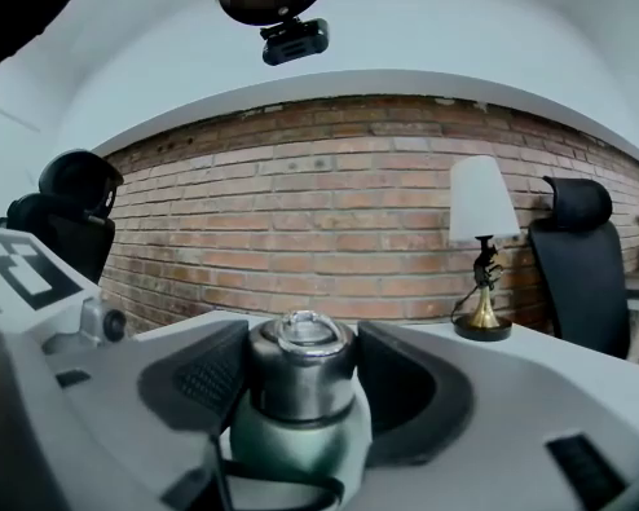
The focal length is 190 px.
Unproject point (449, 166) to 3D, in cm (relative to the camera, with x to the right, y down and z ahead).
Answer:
(40.0, -25.6, 50.2)

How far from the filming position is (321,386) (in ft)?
0.285

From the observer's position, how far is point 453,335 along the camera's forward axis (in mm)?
393

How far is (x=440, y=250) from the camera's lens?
19.74 inches

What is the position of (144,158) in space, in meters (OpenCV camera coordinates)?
(-0.836, -0.443, 0.648)

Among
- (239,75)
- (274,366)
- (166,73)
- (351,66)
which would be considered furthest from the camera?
(166,73)

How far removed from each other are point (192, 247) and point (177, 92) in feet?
2.006

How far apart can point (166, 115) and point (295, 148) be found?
0.538 meters

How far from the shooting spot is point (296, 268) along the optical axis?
1.785 ft

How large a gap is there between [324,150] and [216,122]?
469 millimetres

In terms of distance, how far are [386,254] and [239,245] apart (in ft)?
1.393

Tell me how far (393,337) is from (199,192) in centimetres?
73.2

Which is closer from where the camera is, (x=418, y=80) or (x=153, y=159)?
(x=418, y=80)

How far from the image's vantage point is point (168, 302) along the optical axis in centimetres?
59.6

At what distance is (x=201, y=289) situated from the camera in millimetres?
579

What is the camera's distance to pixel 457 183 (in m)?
0.387

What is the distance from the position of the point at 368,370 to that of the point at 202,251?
643 millimetres

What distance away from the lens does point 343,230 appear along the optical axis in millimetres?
533

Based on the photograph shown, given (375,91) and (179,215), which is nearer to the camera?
(375,91)

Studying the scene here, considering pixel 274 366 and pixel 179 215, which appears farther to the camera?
pixel 179 215

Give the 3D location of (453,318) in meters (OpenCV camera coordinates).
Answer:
(0.369, 0.182, 0.490)

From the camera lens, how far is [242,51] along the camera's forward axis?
0.448 meters

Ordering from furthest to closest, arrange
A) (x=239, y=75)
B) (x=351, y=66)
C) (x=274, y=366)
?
(x=239, y=75), (x=351, y=66), (x=274, y=366)
